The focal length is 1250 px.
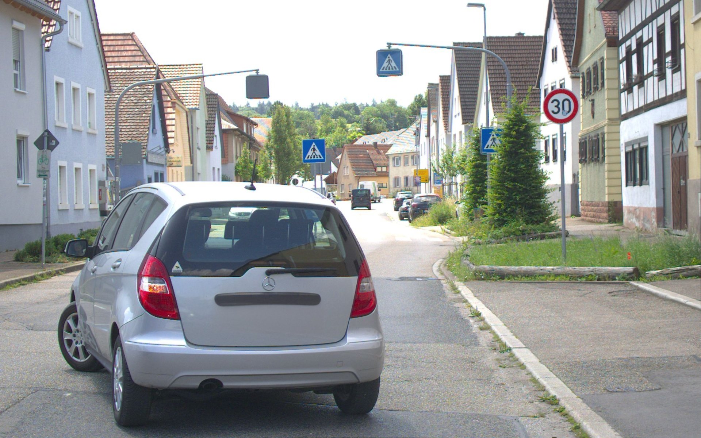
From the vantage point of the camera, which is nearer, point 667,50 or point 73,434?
point 73,434

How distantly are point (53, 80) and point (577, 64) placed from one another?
27.8 meters

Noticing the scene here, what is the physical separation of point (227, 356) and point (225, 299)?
361mm

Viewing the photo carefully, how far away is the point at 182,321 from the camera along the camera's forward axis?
7662mm

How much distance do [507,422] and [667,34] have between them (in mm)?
27044

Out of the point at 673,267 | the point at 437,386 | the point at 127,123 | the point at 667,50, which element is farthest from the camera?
the point at 127,123

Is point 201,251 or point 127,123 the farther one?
point 127,123

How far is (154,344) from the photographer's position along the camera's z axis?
7602 millimetres

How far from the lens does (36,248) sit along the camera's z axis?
2817 cm

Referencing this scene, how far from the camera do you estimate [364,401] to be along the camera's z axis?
8226mm

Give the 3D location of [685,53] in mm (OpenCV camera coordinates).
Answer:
(8523, -4034, 31567)

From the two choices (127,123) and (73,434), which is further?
(127,123)

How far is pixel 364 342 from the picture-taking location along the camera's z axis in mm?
7979

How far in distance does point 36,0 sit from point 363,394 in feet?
85.0

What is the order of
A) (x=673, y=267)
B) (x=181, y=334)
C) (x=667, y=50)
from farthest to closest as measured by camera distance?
(x=667, y=50) → (x=673, y=267) → (x=181, y=334)

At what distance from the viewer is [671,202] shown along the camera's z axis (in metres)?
34.3

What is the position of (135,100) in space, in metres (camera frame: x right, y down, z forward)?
(-8.81, -4.68, 51.70)

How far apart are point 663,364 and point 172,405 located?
15.0 ft

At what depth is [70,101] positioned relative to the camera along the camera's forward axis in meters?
38.5

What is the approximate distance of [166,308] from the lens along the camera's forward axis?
7687mm

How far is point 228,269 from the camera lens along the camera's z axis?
7784mm

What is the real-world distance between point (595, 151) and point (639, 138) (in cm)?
1064

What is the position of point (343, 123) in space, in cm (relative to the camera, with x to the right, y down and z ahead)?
(-15, -285, 3933)
